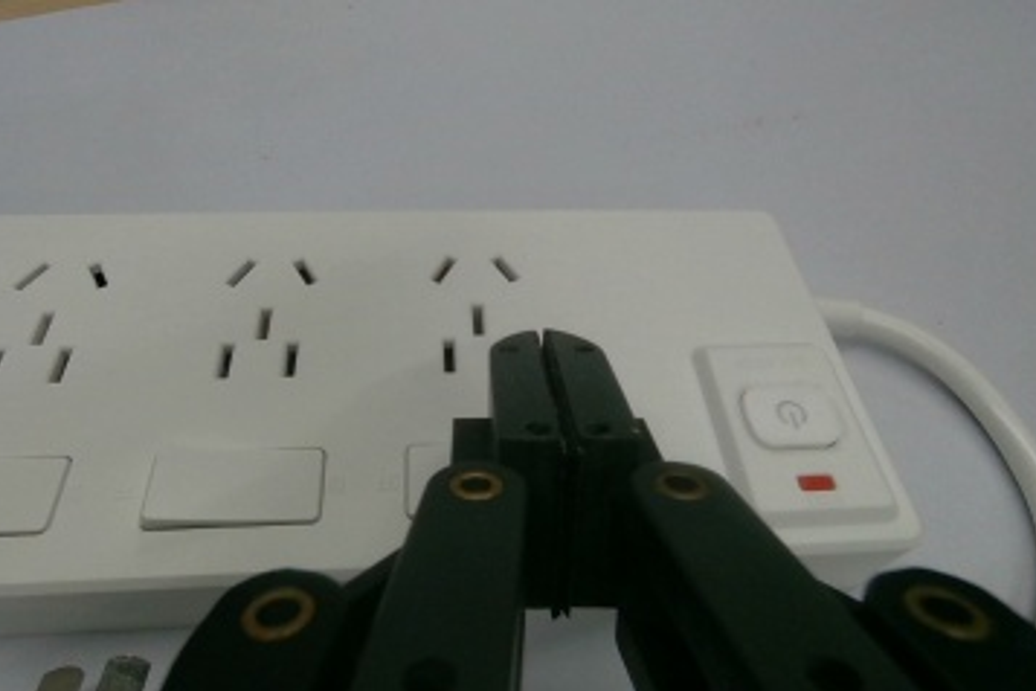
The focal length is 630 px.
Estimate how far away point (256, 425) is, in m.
0.115
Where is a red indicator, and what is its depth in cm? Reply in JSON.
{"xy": [816, 483], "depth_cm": 11.2}
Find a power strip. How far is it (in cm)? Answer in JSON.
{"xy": [166, 387], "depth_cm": 11.9}
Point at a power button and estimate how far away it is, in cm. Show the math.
Location: (790, 413)
Edge pixels: (744, 416), (837, 416)
Apparent size = 837 − 744 = 93 px
Physical size ≈ 1.8 cm
Depth = focal length × physical size / apparent size = 630 × 1.8 / 93 = 12.2 cm
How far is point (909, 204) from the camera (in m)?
0.198
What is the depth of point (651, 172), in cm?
20.2
